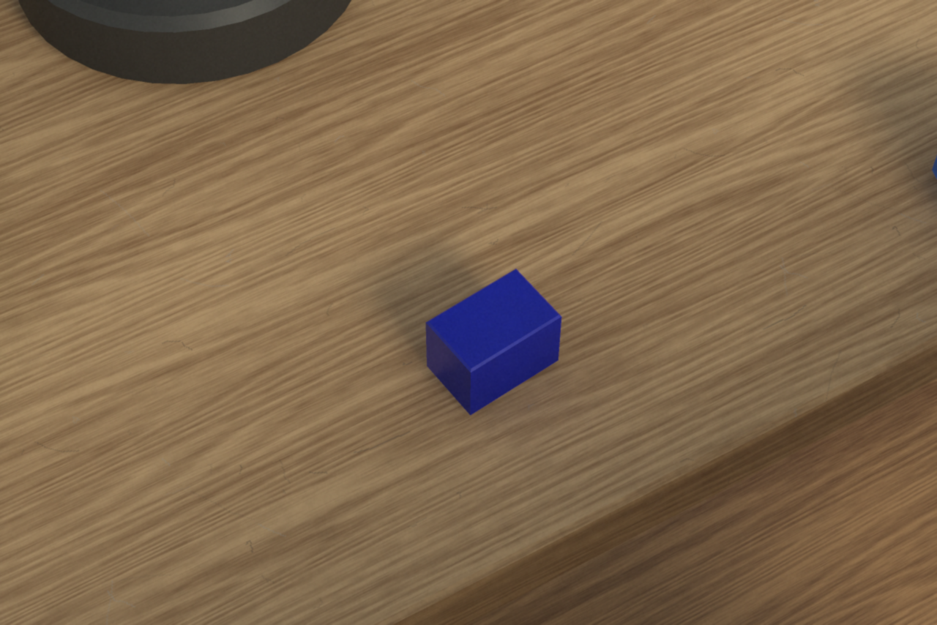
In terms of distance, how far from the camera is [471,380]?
22.67 inches

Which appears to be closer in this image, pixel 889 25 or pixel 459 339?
pixel 459 339

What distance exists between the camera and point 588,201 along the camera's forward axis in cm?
64.6

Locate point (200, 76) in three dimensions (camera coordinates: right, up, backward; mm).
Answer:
(-99, 87, -671)

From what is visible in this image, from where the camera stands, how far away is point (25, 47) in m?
0.689

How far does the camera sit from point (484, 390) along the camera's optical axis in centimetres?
58.6

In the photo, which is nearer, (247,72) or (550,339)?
(550,339)

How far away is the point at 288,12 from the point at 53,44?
9.2 centimetres

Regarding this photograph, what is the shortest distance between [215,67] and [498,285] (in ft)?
0.499

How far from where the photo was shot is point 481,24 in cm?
69.7

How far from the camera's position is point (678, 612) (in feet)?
4.273

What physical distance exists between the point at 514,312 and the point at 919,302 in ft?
0.471

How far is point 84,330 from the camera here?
0.613 m

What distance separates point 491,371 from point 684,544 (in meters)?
0.784

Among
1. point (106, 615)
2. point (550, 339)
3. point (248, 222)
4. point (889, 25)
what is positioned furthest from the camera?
point (889, 25)

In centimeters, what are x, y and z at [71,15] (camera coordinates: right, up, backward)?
(-14.4, 10.8, -65.8)

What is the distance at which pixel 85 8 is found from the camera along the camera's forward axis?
25.78 inches

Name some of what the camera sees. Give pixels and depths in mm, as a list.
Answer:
- block (493,341): 578 mm
